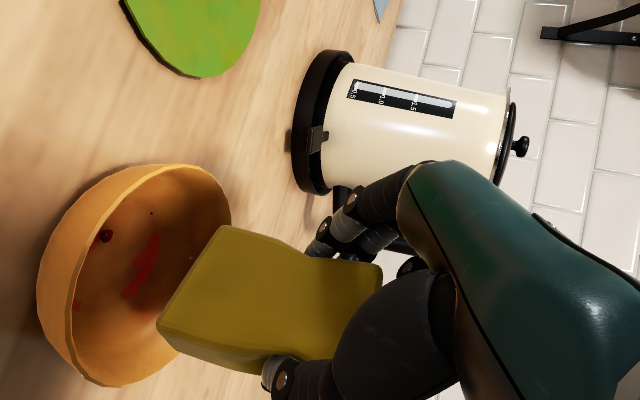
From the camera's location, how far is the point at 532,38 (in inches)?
27.63

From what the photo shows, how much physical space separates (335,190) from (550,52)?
51.0cm

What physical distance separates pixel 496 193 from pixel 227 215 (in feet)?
0.599

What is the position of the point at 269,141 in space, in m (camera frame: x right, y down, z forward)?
(-0.050, -0.057, 0.384)

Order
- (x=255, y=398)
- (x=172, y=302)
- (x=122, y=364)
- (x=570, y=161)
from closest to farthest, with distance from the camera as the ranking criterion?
(x=172, y=302)
(x=122, y=364)
(x=255, y=398)
(x=570, y=161)

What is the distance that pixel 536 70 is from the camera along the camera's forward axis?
686 mm

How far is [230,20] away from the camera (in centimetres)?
28.0

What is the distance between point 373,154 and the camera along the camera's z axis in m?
0.415

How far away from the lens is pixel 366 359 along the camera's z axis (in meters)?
0.102

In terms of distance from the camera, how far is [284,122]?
15.98 inches

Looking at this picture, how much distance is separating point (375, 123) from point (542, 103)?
426 millimetres

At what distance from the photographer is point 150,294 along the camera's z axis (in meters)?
0.253

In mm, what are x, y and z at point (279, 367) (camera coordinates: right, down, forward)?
(-16, 66, 154)

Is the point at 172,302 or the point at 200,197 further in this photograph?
the point at 200,197

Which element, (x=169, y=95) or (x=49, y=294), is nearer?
(x=49, y=294)

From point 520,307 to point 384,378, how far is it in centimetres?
4.1

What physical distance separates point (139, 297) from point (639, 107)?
764 mm

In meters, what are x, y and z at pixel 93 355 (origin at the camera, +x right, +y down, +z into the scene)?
(-0.119, 0.082, 0.205)

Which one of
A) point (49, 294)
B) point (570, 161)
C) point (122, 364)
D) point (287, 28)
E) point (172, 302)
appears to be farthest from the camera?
point (570, 161)

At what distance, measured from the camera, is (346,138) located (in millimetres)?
417

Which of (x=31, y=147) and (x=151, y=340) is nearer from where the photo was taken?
(x=31, y=147)

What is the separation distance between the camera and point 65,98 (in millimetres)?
184

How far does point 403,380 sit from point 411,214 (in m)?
0.048
